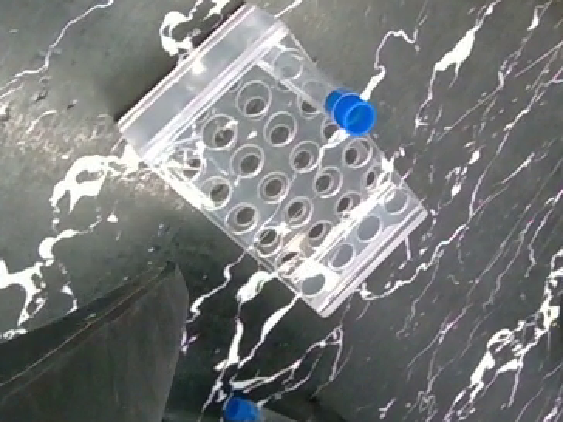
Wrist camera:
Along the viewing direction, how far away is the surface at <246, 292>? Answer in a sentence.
The camera is separated from the surface at <246, 292> by 35.3 cm.

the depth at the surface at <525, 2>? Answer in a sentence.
From where the picture was taken, the surface at <525, 2> is about 34.3 cm away.

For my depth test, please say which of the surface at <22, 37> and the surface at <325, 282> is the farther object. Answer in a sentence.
From the camera's viewpoint, the farther of the surface at <22, 37> and the surface at <325, 282> is the surface at <325, 282>.

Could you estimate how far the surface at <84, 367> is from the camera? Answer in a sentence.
The distance from the camera to the surface at <84, 367> is 10.2 cm.

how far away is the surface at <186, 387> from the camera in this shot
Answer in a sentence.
The range from the camera to the surface at <186, 387> is 36.6 cm.

